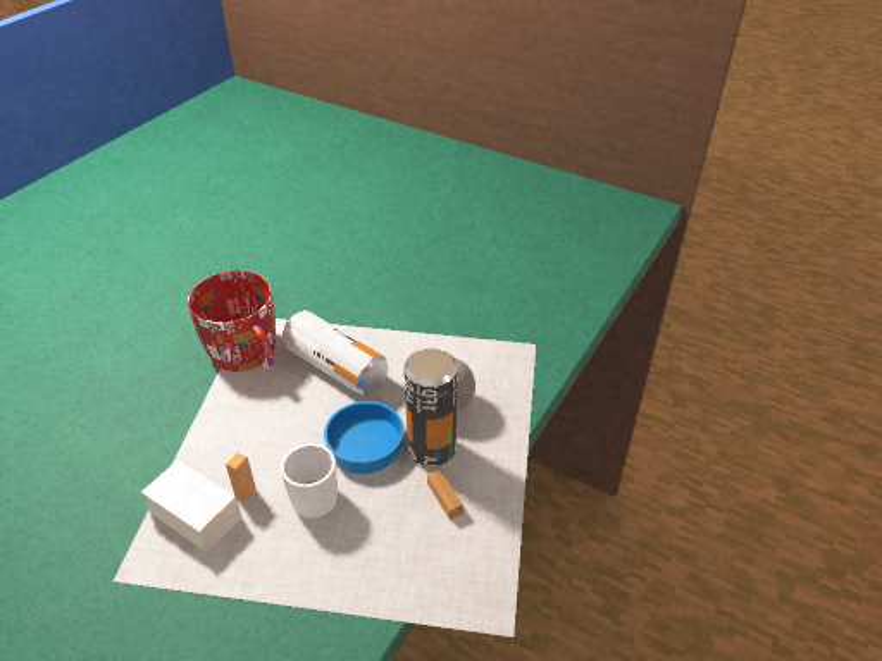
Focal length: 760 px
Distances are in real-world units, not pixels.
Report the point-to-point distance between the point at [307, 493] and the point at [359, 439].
roughly 0.116m
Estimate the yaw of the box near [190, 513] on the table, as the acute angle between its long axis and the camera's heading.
roughly 56°
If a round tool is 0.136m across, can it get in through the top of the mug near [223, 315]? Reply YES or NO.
NO
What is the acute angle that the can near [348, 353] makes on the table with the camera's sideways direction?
roughly 39°
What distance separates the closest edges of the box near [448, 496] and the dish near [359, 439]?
roughly 0.044m
